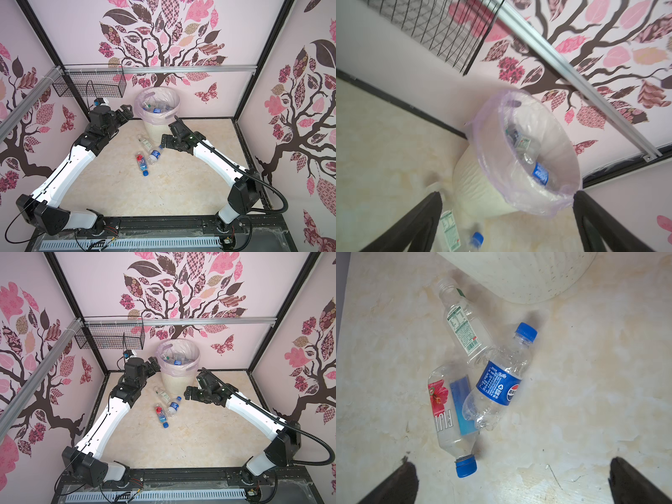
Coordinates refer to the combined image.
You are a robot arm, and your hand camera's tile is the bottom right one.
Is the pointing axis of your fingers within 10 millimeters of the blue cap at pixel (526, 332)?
No

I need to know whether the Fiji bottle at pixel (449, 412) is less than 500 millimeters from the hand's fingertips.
Yes

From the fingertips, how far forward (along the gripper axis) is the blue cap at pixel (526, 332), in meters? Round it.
0.21 meters

